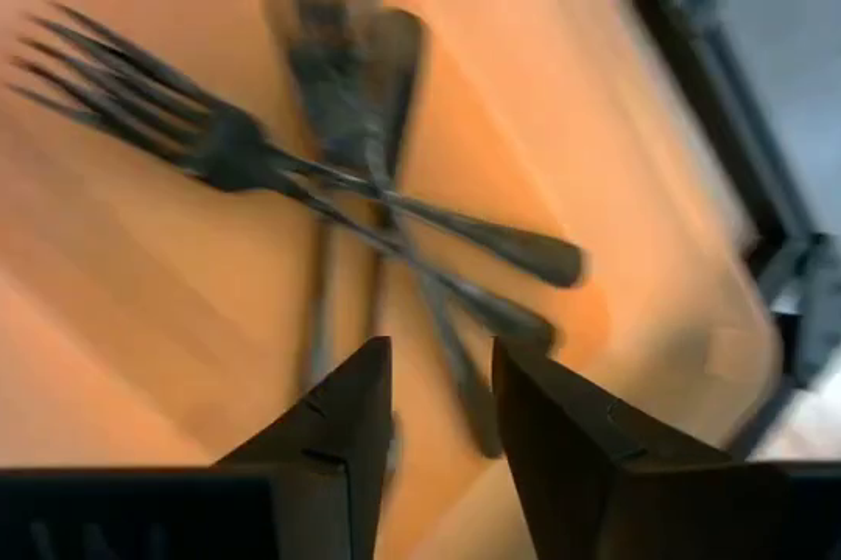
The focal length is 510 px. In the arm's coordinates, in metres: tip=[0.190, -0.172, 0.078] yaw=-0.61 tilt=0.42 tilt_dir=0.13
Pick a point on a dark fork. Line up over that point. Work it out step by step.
Dark fork: at (144, 101)
Where the gripper would land: (362, 309)
Offset right in the image ~ -0.069 m
Offset up in the image ~ 0.068 m
Image right, in the arm's axes = (cos(yaw), sin(yaw)) = (cos(-0.61), sin(-0.61)) = (0.820, -0.573)
Image up, in the arm's axes = (-sin(yaw), cos(yaw)) = (0.573, 0.820)
Move = offset right * image right + offset up * image up = -0.069 * (0.820, -0.573) + 0.068 * (0.573, 0.820) = (-0.018, 0.095) m
New position = tip + move = (0.190, -0.172) + (-0.018, 0.095) = (0.172, -0.077) m
Distance to move = sqrt((-0.018)**2 + 0.095**2) = 0.097 m
Lined up before moving (within 0.02 m)? 0.097 >= 0.02, so no
